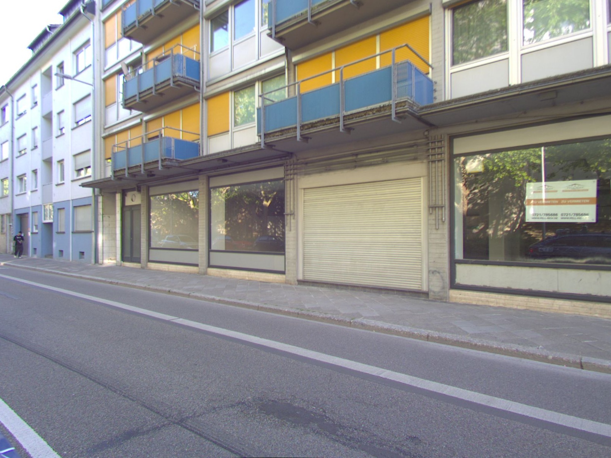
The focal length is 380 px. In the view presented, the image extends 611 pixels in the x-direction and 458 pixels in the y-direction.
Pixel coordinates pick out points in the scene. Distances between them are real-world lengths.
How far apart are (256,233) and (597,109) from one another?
1588 centimetres

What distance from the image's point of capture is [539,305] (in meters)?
7.10

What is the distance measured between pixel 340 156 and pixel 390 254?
268 cm

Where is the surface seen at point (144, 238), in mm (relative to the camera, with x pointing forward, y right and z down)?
(15348, -6686, 396)

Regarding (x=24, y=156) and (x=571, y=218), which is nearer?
(x=571, y=218)

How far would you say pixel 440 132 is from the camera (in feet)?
26.6

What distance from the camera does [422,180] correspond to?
843cm

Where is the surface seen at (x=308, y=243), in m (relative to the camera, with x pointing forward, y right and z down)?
(10.31, 0.06, 0.37)

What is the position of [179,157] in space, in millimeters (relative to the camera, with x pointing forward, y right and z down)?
(12356, -4180, -2320)

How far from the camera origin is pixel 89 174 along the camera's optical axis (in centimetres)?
1916

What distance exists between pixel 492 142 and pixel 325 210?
4.03 metres

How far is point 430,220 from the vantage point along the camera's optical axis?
8.29m

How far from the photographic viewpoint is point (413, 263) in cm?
855

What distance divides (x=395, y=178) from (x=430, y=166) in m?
0.85

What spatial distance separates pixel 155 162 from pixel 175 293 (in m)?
4.74

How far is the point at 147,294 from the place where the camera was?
33.5 ft

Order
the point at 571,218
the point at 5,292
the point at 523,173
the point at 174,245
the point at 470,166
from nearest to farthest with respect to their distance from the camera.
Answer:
the point at 571,218 < the point at 470,166 < the point at 5,292 < the point at 523,173 < the point at 174,245

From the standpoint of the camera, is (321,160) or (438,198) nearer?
(438,198)

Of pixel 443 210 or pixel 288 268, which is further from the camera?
pixel 288 268

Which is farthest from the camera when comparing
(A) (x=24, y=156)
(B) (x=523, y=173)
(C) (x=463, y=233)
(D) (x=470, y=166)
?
(A) (x=24, y=156)

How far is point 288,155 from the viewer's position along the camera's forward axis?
10.6 metres

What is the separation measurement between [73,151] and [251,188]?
13179 mm

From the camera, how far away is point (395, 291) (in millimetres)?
8725
